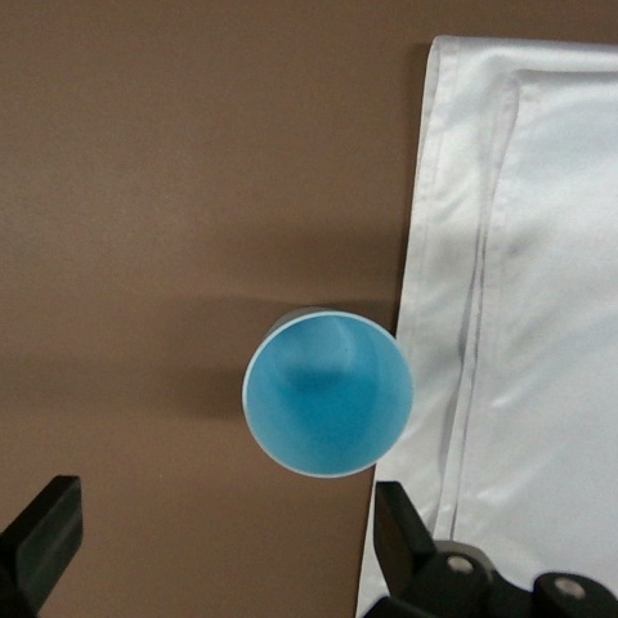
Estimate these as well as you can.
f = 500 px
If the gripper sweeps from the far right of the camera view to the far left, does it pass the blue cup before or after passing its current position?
before
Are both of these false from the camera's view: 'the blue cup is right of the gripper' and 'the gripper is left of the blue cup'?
no
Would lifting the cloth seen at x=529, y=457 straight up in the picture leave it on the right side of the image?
yes
